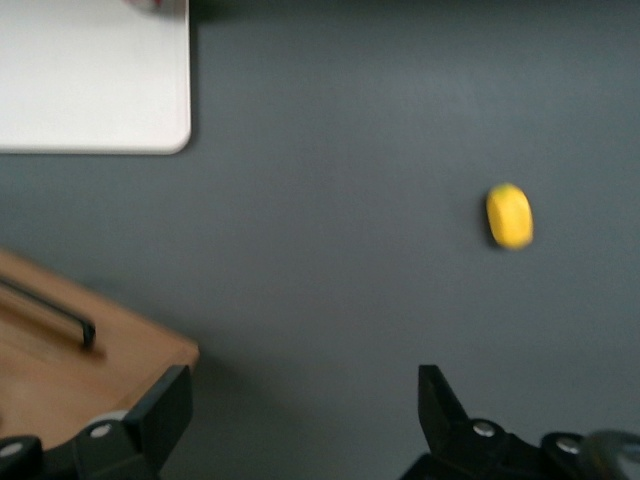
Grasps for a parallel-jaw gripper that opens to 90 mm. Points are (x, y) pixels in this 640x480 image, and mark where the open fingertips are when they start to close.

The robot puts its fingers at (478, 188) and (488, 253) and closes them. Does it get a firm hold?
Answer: No

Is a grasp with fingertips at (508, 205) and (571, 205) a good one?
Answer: No

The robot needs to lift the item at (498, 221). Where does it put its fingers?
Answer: [[476, 202], [535, 226]]

